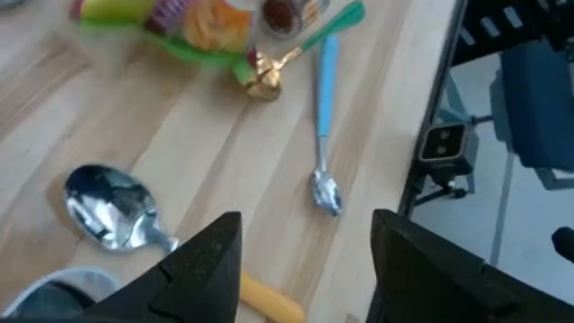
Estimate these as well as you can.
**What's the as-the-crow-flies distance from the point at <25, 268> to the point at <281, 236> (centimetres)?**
17 centimetres

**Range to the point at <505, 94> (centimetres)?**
153 centimetres

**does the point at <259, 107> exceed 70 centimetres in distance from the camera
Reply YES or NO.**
NO

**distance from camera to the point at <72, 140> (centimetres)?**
23 centimetres

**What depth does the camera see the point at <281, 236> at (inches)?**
12 inches

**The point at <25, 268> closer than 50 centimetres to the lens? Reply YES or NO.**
YES

